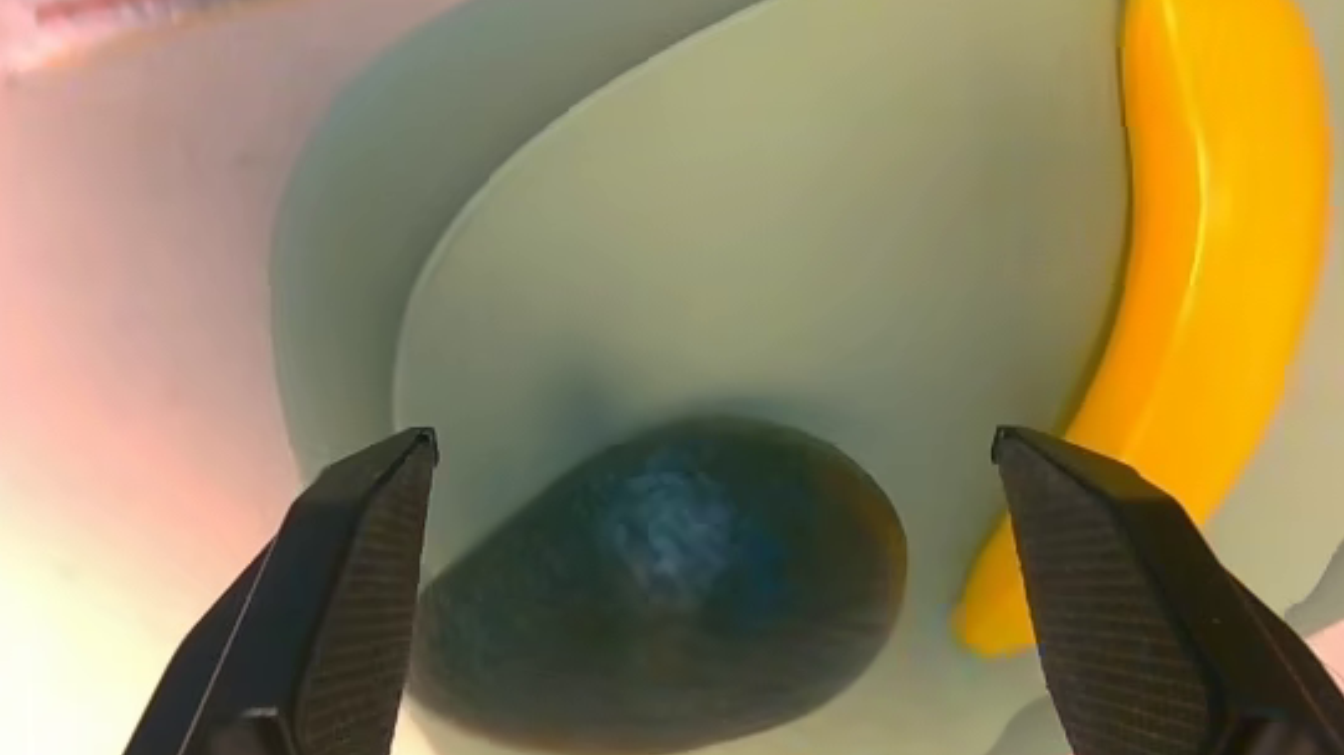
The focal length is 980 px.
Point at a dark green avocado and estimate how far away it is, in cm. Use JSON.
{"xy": [701, 579], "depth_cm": 17.0}
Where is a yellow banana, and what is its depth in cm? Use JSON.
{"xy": [1225, 95], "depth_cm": 19.1}
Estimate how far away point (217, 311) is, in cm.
17.5
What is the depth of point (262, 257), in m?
0.174
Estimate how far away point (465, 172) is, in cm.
17.8
